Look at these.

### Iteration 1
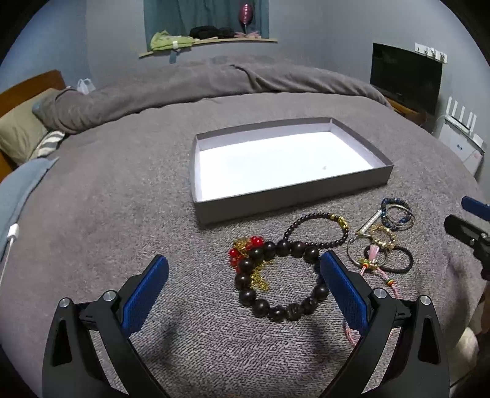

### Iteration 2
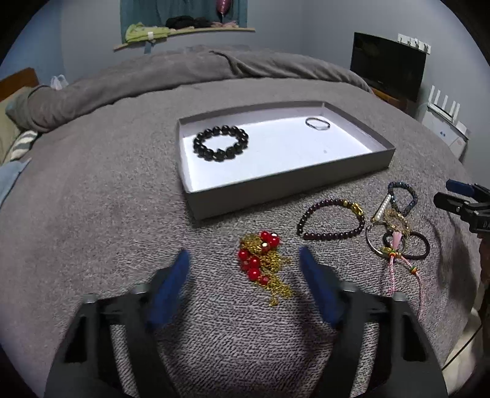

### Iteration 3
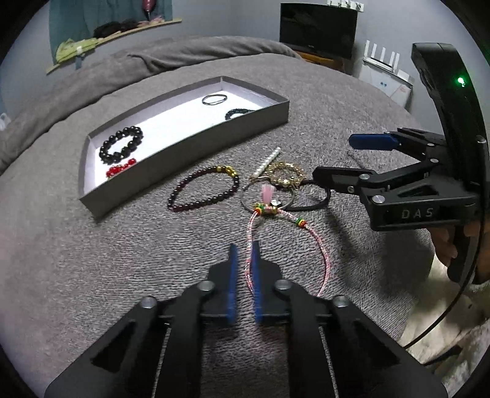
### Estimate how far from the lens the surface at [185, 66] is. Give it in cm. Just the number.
57.5

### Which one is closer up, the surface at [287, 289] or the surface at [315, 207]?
surface at [287, 289]

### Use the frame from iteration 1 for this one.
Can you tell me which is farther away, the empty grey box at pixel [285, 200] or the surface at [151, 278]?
empty grey box at pixel [285, 200]

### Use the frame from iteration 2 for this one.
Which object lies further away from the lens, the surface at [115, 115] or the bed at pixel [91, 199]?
surface at [115, 115]

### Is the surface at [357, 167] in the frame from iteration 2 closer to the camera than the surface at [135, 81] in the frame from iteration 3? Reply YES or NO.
YES

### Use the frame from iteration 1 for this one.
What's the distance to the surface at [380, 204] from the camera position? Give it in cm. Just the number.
21.3

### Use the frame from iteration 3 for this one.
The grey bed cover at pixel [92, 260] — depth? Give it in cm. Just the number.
13.3

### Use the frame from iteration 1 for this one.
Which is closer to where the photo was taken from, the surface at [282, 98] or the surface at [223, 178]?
surface at [223, 178]

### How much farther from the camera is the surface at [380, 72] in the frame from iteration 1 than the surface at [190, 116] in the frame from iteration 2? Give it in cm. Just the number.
74.5

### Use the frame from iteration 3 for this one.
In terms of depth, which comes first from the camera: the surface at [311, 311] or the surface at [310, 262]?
surface at [311, 311]

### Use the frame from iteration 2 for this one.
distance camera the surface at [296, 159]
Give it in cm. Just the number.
24.1

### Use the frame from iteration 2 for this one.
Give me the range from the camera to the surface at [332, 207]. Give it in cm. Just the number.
18.3

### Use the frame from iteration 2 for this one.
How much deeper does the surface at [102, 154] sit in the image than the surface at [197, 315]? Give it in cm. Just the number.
15.2

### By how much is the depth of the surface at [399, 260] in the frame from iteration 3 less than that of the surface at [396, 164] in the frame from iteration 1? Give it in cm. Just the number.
15.4

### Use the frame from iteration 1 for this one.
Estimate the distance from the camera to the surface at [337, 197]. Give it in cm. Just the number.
23.1

